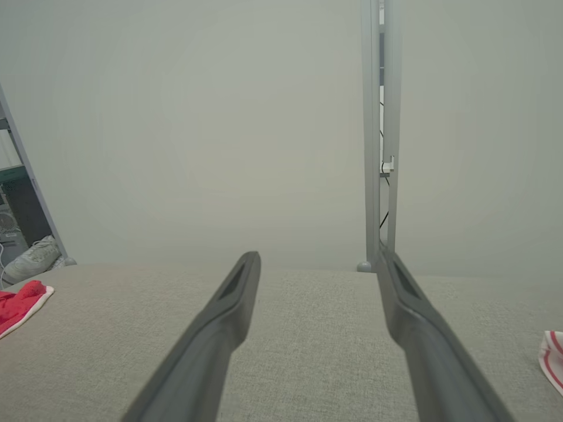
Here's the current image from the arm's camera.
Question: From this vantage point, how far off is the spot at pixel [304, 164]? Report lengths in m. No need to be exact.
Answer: Roughly 0.67 m.

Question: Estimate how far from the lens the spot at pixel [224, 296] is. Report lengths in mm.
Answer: Roughly 84 mm.

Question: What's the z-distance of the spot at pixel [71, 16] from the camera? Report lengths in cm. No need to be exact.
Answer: Roughly 72 cm.

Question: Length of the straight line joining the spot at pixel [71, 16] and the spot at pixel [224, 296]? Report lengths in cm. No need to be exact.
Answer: Roughly 91 cm.

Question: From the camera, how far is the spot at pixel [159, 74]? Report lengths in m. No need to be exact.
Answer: Roughly 0.71 m.

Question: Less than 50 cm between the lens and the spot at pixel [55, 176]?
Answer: No.

